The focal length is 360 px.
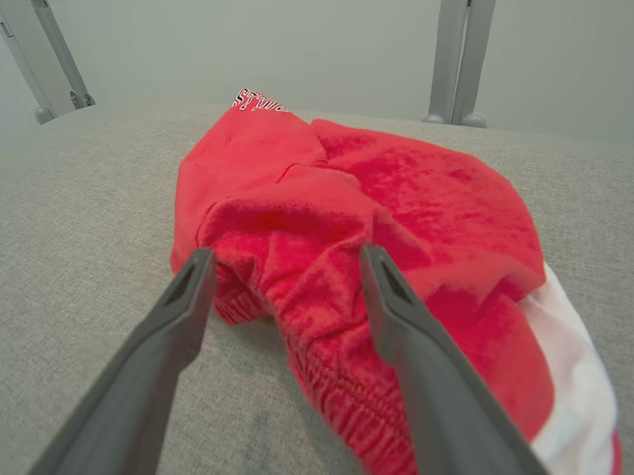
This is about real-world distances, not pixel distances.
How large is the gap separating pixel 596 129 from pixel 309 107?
48.0 centimetres

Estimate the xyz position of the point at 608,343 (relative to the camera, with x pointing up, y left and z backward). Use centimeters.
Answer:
(-4.6, -12.5, -16.8)

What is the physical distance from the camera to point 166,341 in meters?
0.07

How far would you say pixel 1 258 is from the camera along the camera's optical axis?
0.24 m

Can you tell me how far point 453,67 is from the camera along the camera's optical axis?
0.61 meters

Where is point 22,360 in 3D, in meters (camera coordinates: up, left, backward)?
(-0.069, 0.164, -0.183)

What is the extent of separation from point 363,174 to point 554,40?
20.66 inches

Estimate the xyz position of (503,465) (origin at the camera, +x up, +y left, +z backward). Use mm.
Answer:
(-35, -28, -58)

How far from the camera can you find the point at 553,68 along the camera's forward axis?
0.56 metres

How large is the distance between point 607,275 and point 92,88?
1.23 meters

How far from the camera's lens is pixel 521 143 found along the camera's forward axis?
0.32 metres

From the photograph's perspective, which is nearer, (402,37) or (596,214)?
(596,214)

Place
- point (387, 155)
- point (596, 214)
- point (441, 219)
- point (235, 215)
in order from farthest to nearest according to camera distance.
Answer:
1. point (596, 214)
2. point (387, 155)
3. point (441, 219)
4. point (235, 215)

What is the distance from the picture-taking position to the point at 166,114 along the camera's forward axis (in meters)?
0.44

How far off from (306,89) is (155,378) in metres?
0.73

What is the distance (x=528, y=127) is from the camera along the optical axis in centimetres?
62.9

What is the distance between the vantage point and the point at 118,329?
0.626ft

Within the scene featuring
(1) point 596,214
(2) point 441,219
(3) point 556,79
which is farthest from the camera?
(3) point 556,79

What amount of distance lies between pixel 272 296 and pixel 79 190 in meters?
0.28

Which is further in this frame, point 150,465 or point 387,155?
point 387,155

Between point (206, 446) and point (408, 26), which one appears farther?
point (408, 26)

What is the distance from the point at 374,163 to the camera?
0.20m

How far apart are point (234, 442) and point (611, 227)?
0.767 feet
